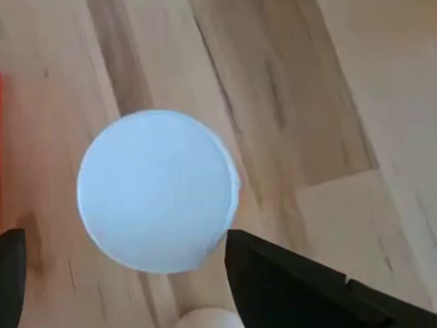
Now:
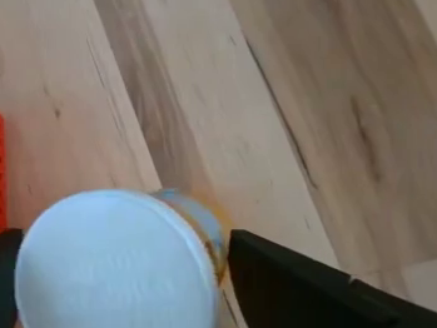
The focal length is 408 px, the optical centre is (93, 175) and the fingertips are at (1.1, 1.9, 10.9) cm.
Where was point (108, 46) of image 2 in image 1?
[89, 20]
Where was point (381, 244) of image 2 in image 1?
[282, 173]
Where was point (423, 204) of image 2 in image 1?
[312, 142]
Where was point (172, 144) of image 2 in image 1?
[135, 100]
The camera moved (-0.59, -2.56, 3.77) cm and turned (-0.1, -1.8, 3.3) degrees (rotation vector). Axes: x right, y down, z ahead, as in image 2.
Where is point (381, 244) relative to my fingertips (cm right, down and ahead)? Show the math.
In image 1: (282, 173)
Lens distortion: small
Without the rotation = (282, 173) rotated by (0.1, 1.8, -3.3) degrees = (297, 161)
Parallax in x = 297 - 381 = -84 px
Pixels from centre = 297 - 93 = 204 px
Depth = (focal length · move right - pixels from centre · move ahead) / parallax = (408 · (-0.59) - 204 · 3.77) / (-84) = (-240.72 - 769.08) / (-84) = -1009.8 / (-84) = 12.0 cm
Right of the camera = (x - centre x) · depth / focal length = (381 - 93) · 12.0 / 408 = 8.5 cm
Down from the camera = (y - centre y) · depth / focal length = (244 - 175) · 12.0 / 408 = 2.0 cm
Offset = (right, down, depth) - fingertips = (8.5, 2.0, 12.0) - (1.1, 1.9, 10.9) = (7.4, 0.1, 1.1) cm
Between the fingers? no
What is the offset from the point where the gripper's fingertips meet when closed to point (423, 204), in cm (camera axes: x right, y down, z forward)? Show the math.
In image 1: (312, 142)
Lens distortion: small
Without the rotation = (312, 142) rotated by (0.1, 1.8, -3.3) degrees = (326, 128)
Parallax in x = 326 - 423 = -97 px
Pixels from centre = 326 - 93 = 233 px
Depth = (focal length · move right - pixels from centre · move ahead) / parallax = (408 · (-0.59) - 233 · 3.77) / (-97) = (-240.72 - 878.41) / (-97) = -1119.13 / (-97) = 11.5 cm
Right of the camera ≈ 9.5 cm
Down from the camera ≈ 0.8 cm
Offset = (right, down, depth) - fingertips = (9.5, 0.8, 11.5) - (1.1, 1.9, 10.9) = (8.4, -1.1, 0.6) cm
Between the fingers? no
